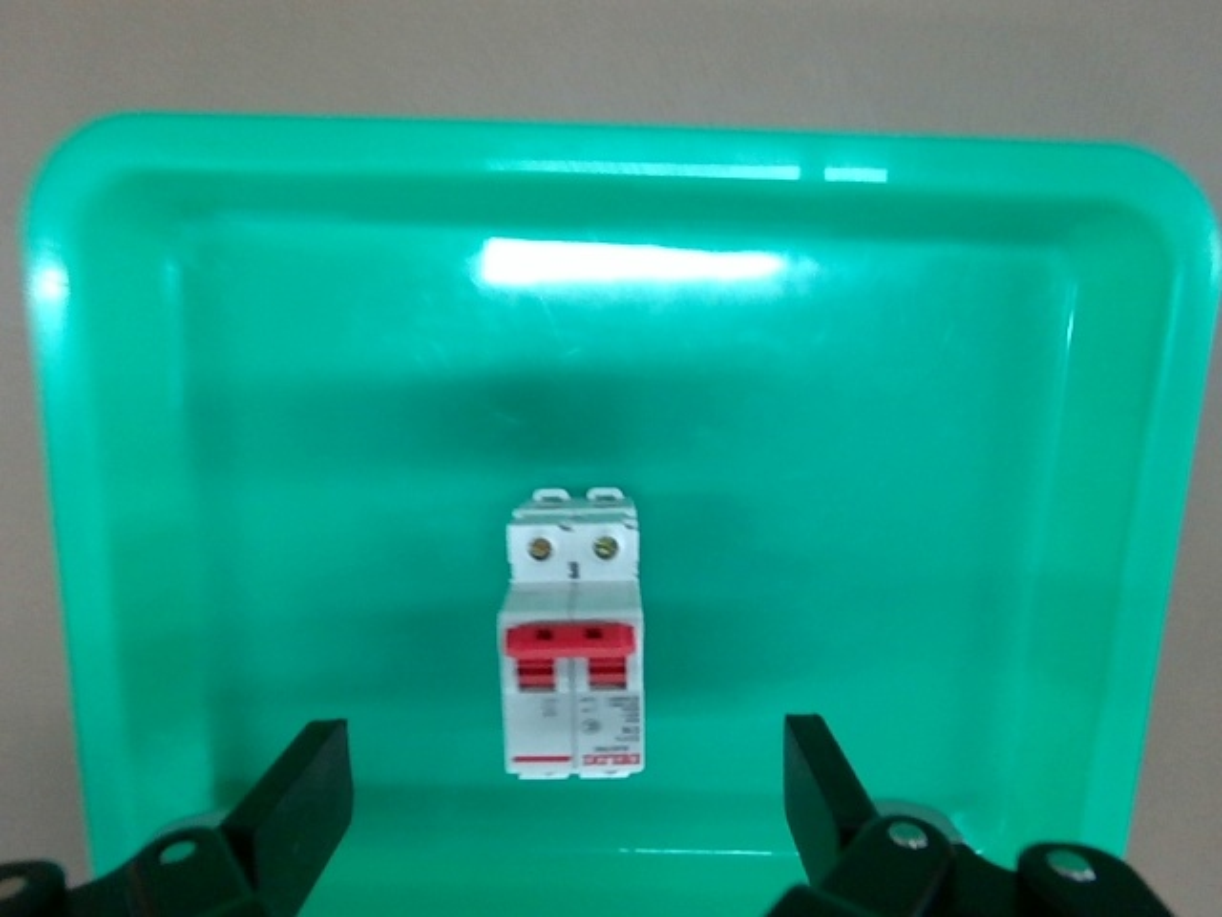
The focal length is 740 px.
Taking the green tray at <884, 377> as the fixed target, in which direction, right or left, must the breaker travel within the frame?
right
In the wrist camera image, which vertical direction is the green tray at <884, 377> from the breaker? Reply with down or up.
up
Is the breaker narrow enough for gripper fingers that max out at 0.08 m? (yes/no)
yes
